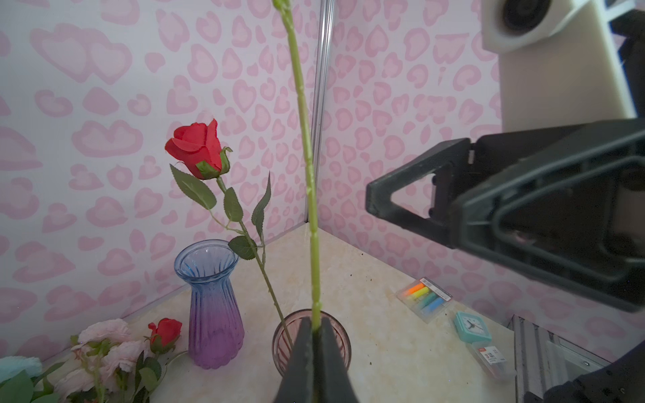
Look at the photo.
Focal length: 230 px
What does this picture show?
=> A robot gripper is over a pale table with artificial-looking flowers, a ribbed glass vase and a cup-like container, in front of walls covered in pink hearts.
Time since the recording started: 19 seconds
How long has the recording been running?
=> The recording has been running for 19 seconds.
At what distance from the camera does the point at [221, 297] appear, in cm? Just the number.
=> 39.3
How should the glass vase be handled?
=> Grip it gently and keep it upright.
Hey, which is nearer the camera, the point at [419, 174] or the point at [465, 336]?
=> point at [419, 174]
Is it the blue vase near [214, 306] or the red rose near [195, 148] that's farther from the camera?
=> blue vase
If I'm looking through this camera, how far away is the point at [543, 13], in cm? Just the number.
=> 10.0
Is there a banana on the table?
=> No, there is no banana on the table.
